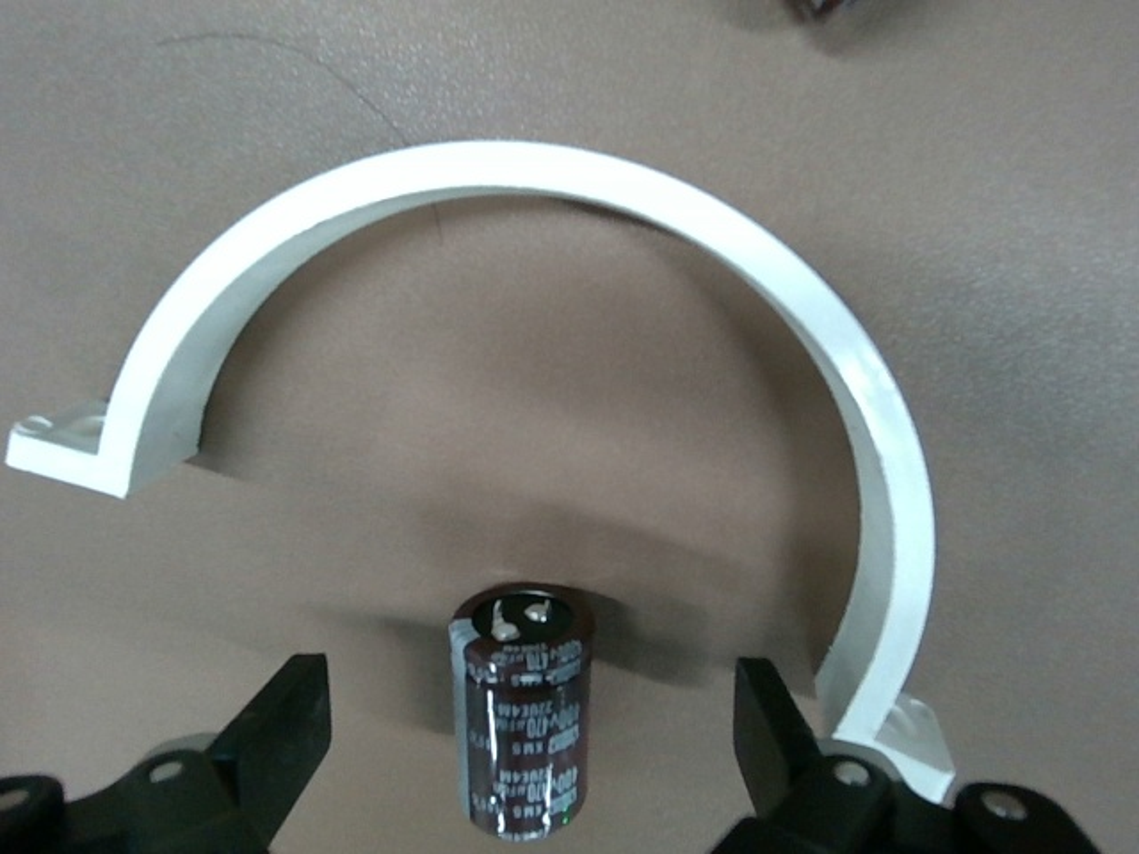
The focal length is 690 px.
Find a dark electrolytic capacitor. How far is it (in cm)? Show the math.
Location: (520, 636)
Opposite edges: (456, 712), (586, 712)
Size in the image = 586 − 456 = 130 px
Physical size ≈ 2.7 cm
Distance = focal length × physical size ÷ size in the image = 690 × 2.7 ÷ 130 = 14.3 cm
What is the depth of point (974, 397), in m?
0.138
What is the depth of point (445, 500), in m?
0.155
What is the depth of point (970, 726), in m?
0.161
